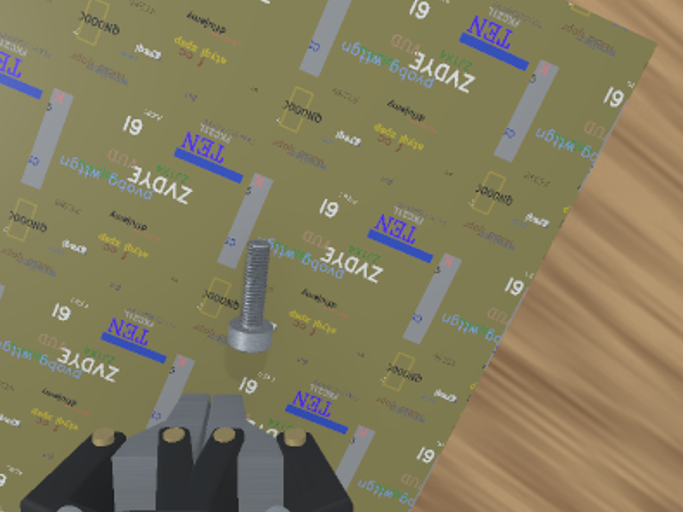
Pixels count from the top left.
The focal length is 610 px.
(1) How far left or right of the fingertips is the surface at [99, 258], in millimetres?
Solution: 30 mm left, more or less.
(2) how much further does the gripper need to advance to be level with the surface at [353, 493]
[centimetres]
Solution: 1.4 cm or so.
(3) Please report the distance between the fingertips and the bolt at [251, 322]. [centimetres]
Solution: Around 3.0 cm to the bolt at [251, 322].
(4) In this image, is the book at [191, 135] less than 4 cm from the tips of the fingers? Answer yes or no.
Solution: No.
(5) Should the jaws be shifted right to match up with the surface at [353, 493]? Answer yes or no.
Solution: Yes.
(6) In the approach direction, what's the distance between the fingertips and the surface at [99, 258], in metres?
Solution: 0.014 m forward.
